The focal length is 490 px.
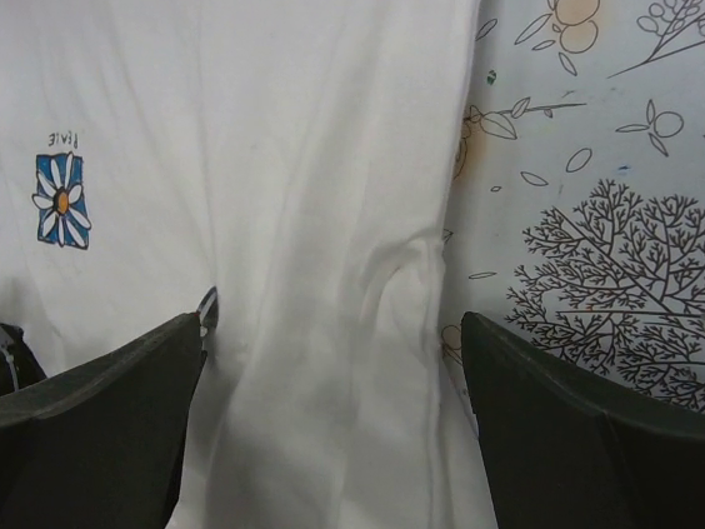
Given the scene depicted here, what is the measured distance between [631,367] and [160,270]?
0.745 ft

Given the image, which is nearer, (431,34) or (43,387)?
(43,387)

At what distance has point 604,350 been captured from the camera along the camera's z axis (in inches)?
5.05

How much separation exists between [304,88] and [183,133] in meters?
0.085

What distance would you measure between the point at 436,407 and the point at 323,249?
72mm

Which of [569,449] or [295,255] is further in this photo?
[295,255]

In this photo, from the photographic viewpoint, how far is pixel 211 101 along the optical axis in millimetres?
225

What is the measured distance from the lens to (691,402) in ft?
0.384

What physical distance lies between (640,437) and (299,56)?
175 mm

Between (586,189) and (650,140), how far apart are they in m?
0.017

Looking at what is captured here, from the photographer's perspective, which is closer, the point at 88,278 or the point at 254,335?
the point at 254,335

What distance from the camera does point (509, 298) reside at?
0.143 m

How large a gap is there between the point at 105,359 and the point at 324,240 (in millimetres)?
103

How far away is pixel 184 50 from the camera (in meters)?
0.236

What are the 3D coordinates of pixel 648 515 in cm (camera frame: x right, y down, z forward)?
(3.7, 3.2, 6.3)

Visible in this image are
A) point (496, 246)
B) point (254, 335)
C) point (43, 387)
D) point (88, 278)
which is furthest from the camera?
point (88, 278)

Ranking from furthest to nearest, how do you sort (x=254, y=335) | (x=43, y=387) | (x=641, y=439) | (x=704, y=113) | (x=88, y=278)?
1. (x=88, y=278)
2. (x=254, y=335)
3. (x=704, y=113)
4. (x=43, y=387)
5. (x=641, y=439)

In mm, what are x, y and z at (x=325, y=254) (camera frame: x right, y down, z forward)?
(-11, -4, 193)

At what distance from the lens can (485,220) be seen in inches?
5.70

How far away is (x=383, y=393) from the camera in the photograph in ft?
0.602

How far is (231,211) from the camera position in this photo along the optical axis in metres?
0.224

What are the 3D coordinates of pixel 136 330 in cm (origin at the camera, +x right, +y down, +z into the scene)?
(-12.0, 3.7, 26.8)

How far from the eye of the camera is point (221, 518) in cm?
24.3
